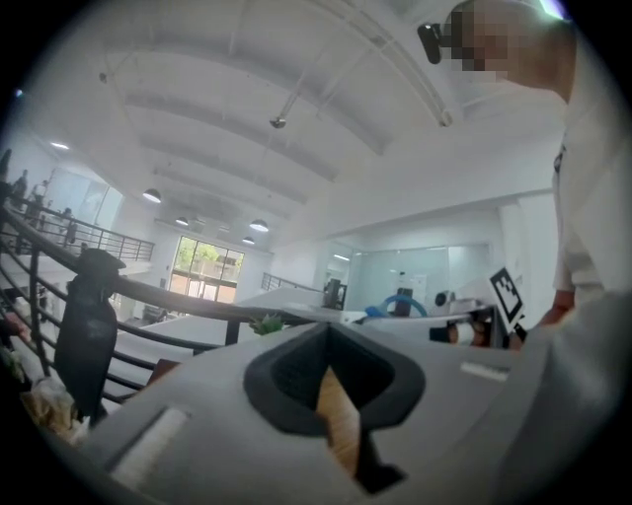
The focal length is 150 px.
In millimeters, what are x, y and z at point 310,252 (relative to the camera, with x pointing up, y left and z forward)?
(-37, 378, 4242)

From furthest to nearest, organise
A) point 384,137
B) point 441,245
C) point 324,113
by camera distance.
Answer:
point 441,245, point 384,137, point 324,113

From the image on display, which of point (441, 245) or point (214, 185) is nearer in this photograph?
point (441, 245)

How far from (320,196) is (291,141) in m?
1.717

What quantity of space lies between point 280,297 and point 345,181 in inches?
110.82

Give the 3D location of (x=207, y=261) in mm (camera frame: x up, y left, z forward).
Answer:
(-510, 5275, 5788)

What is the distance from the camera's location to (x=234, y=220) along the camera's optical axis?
19.867ft

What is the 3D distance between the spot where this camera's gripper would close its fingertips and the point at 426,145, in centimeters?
267.7

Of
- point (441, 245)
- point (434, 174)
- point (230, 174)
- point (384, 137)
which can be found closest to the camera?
point (434, 174)

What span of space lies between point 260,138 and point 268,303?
10.821 ft

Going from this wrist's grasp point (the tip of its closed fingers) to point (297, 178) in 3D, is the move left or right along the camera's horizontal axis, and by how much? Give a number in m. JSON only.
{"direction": "left", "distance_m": 0.745}

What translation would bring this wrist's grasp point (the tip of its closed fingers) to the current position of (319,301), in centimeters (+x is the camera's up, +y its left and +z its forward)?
(-95.9, 9.5, 277.3)

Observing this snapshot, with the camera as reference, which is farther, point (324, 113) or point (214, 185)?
point (214, 185)

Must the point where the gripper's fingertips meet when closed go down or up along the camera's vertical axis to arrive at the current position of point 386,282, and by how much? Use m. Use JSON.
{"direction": "down", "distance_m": 0.847}

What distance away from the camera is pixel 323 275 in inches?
155.04

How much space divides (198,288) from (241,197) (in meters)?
4.674

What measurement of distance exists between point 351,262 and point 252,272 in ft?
14.653

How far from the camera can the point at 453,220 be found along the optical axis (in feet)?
8.731

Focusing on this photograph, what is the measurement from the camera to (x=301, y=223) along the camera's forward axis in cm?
476.7

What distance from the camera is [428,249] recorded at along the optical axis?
10.760 feet

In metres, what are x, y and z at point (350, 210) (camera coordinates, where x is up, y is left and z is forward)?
(0.791, -0.515, 2.852)

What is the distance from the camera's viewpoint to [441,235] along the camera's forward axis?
2.967 meters

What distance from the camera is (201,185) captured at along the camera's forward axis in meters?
4.190

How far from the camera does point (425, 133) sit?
1.668 metres

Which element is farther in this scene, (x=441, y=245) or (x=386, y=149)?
(x=441, y=245)

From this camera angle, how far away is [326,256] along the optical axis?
13.234 ft

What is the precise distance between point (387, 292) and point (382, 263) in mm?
867
